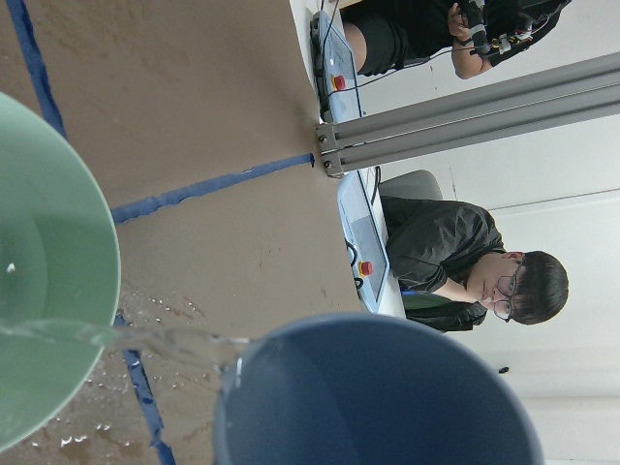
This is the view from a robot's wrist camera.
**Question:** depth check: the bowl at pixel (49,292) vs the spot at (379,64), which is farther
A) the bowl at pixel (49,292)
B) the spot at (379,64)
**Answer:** B

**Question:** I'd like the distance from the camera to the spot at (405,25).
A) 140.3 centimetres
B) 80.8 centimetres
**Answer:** A

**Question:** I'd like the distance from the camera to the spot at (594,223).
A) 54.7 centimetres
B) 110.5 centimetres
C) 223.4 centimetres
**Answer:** C

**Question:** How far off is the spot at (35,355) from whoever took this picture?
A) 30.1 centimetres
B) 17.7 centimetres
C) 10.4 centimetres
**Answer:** B

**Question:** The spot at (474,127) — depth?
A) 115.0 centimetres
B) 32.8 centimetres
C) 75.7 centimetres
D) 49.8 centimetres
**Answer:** D

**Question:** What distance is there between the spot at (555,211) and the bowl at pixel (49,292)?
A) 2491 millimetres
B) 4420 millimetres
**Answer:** A

